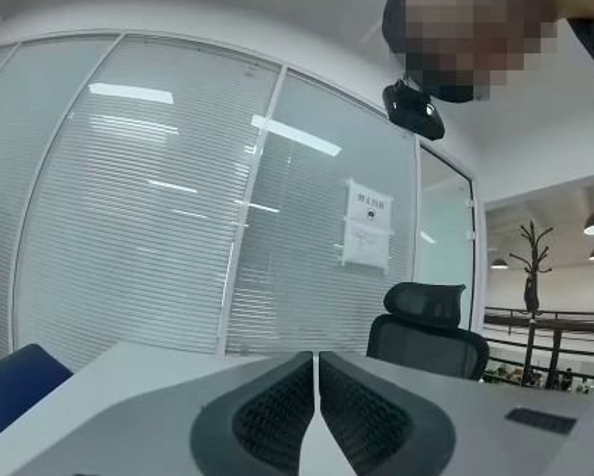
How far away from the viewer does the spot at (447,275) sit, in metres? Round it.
Roughly 1.38 metres
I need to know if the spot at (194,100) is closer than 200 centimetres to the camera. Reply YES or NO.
YES
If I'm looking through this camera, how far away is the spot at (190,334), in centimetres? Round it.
Roughly 79 centimetres
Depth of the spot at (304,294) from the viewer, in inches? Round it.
Roughly 38 inches
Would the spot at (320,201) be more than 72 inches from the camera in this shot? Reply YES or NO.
NO
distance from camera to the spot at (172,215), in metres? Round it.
Roughly 0.83 metres
